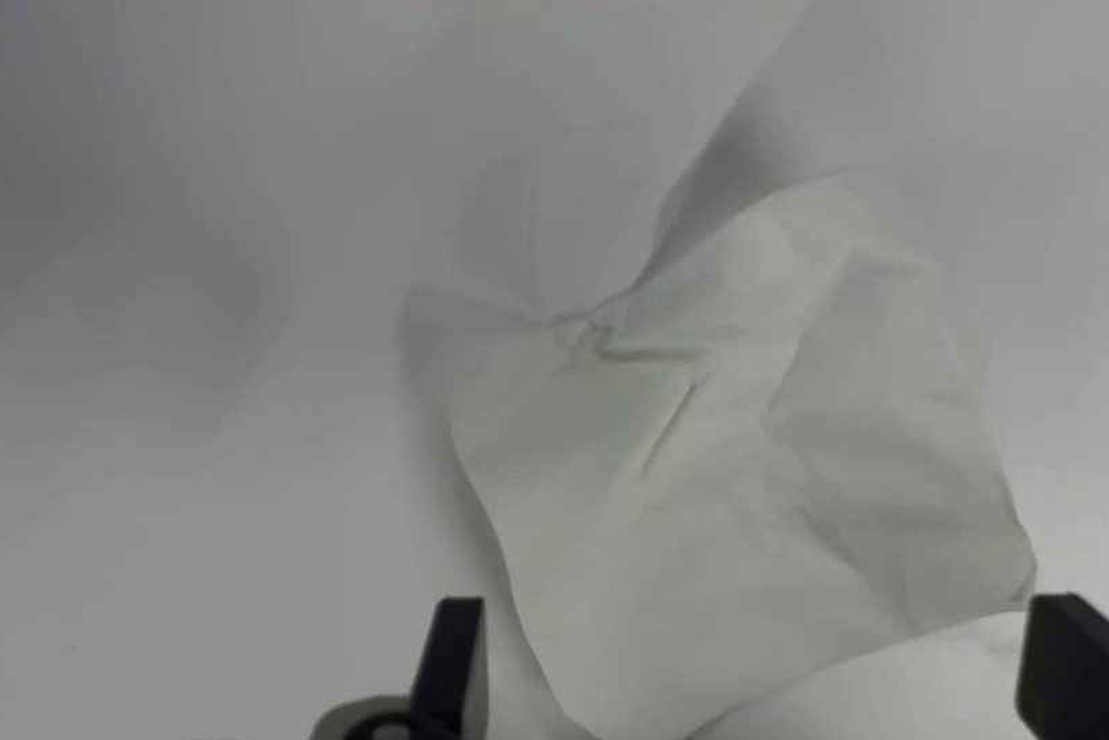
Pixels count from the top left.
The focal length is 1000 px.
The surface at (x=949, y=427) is 1.7 cm above the work surface.
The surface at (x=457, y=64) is 0.0 cm above the work surface.
